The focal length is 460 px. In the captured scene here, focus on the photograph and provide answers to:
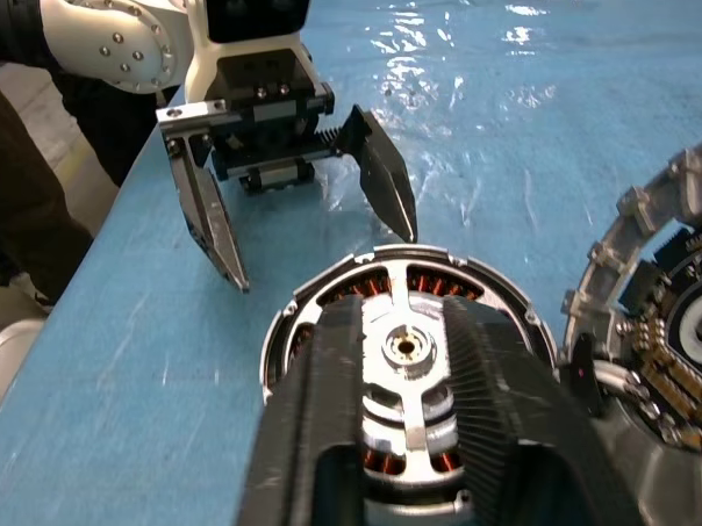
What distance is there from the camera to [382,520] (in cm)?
12.5

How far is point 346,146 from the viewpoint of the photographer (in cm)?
23.1

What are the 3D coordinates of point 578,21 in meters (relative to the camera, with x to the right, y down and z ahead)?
(0.194, -0.206, 0.389)

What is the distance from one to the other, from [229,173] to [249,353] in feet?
0.293

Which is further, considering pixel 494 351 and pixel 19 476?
pixel 19 476

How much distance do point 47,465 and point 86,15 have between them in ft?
0.706

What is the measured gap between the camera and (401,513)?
12.1 cm

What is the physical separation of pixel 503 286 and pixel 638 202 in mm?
53

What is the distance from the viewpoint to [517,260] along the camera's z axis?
0.707 feet

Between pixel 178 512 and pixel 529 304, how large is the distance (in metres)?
0.139

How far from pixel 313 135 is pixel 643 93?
0.234 metres

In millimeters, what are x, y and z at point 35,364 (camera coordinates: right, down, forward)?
(-140, 45, 201)

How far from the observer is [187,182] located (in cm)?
18.1

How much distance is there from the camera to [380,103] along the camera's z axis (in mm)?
321

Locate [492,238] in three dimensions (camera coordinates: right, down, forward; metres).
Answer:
(0.070, -0.012, 0.226)

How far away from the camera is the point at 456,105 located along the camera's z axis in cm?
31.3

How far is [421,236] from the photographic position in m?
0.231

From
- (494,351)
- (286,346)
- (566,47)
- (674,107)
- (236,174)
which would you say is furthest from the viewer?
(566,47)

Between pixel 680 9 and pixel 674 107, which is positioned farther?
pixel 680 9

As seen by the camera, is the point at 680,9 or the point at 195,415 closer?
the point at 195,415

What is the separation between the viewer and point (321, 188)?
0.861ft

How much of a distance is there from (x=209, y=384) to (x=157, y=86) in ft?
0.614

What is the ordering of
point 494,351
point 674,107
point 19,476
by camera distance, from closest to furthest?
point 494,351 → point 19,476 → point 674,107
